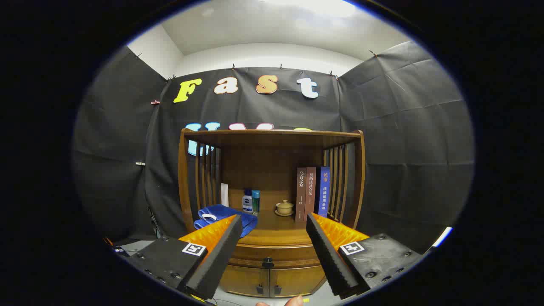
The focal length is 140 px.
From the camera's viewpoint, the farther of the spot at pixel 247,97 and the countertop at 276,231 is the spot at pixel 247,97.
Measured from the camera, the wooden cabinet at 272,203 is 27 inches away.
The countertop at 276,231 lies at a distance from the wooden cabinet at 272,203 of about 10 inches.
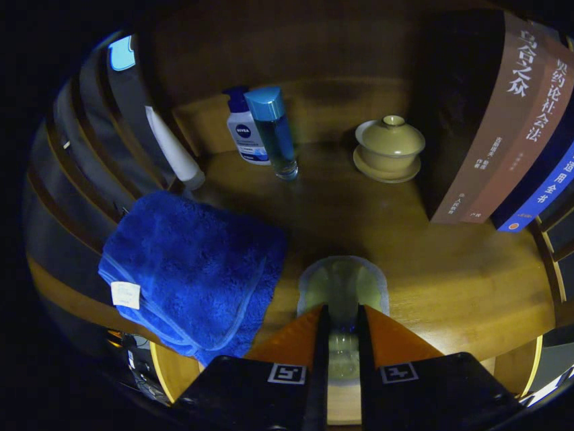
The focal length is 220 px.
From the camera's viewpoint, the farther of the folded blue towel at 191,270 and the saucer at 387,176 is the saucer.
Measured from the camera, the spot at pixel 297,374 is 2 inches away.
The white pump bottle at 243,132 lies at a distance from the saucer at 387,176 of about 8 inches.
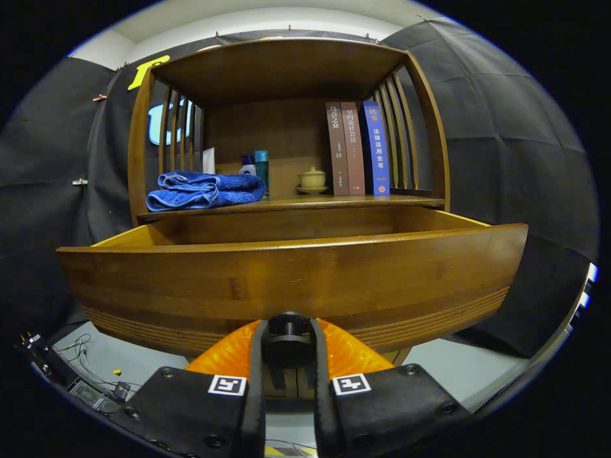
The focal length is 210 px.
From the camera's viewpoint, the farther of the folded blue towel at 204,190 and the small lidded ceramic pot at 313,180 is the small lidded ceramic pot.
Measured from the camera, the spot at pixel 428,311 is 6 inches away.
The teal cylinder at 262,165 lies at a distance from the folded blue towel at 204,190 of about 10 inches.
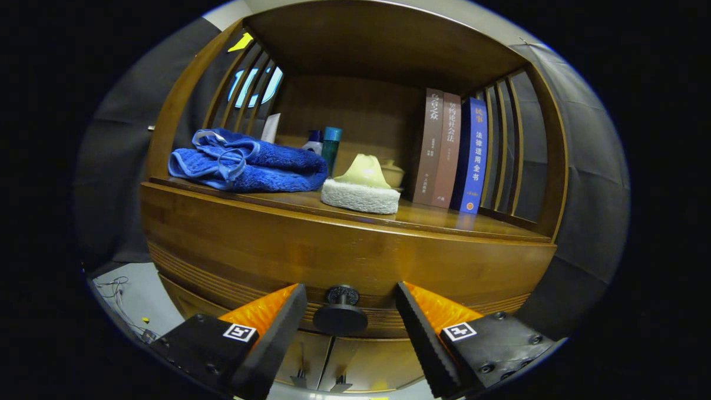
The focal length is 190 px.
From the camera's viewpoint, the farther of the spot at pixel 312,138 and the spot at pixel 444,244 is the spot at pixel 312,138.
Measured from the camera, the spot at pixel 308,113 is 18 inches away.
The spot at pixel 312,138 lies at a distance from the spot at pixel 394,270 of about 15 inches.
